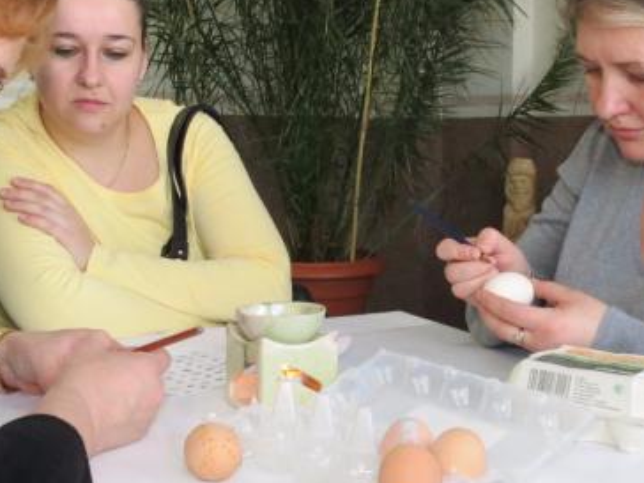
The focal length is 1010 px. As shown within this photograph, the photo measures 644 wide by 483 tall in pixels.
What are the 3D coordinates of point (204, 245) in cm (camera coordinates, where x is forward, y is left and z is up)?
(207, 24, -1)

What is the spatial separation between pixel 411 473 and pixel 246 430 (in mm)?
234

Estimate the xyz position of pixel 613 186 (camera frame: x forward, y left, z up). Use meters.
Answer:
(1.61, -0.46, 0.08)

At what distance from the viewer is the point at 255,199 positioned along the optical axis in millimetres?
2102

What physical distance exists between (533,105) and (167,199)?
255 centimetres

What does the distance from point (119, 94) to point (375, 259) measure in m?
2.12

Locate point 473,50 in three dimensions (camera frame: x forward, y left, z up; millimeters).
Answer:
(4524, -663, 836)

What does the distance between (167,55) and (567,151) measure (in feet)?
6.65

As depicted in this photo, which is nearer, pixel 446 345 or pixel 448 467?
pixel 448 467

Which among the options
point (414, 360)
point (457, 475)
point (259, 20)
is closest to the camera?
point (457, 475)

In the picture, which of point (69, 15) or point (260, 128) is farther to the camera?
point (260, 128)

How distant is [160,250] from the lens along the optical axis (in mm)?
2011

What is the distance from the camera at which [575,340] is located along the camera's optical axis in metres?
1.21

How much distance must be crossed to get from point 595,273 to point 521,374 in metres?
0.48

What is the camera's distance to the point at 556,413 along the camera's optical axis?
1029 mm

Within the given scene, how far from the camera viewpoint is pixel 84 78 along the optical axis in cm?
189

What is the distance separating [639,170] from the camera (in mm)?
1589

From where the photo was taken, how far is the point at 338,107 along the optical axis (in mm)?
3752

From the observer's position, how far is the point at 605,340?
3.93 feet

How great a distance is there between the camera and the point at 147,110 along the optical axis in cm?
211

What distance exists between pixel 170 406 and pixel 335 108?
262cm

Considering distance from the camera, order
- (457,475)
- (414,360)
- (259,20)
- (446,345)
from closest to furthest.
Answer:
(457,475), (414,360), (446,345), (259,20)

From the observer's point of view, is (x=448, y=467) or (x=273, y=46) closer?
(x=448, y=467)
